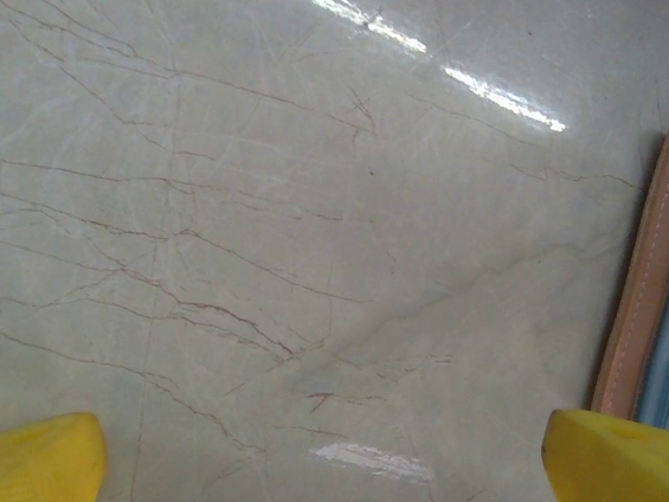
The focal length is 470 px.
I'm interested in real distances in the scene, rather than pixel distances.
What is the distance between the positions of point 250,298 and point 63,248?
0.130 ft

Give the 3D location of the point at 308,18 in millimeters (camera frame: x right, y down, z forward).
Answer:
(-6, -52, 105)

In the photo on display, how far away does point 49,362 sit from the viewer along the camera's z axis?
0.301 ft

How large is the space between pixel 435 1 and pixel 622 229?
84mm

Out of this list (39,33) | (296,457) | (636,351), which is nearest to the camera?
(39,33)

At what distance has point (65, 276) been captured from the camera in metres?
0.092

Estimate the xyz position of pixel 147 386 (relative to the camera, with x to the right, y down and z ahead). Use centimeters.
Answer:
(-4.0, 2.9, 9.8)

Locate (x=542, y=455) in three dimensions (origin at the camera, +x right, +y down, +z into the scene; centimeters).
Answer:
(4.3, 4.2, 9.6)

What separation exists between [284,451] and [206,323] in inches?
1.43

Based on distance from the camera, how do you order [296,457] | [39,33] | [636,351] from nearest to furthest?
[39,33] → [296,457] → [636,351]

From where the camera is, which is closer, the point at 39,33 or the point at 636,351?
the point at 39,33

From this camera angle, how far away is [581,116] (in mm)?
131

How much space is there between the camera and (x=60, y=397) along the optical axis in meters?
0.092

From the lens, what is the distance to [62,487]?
0.253 feet

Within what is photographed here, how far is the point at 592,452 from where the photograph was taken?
79 mm

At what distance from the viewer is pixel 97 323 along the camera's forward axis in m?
0.094

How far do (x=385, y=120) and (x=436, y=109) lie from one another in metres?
0.014

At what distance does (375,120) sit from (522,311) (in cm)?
6.5

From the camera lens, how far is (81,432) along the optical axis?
83 mm

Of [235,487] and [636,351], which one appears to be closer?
[235,487]

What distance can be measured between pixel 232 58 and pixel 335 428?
0.088m

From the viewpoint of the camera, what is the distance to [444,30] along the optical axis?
11.6cm

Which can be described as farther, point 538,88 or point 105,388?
point 538,88
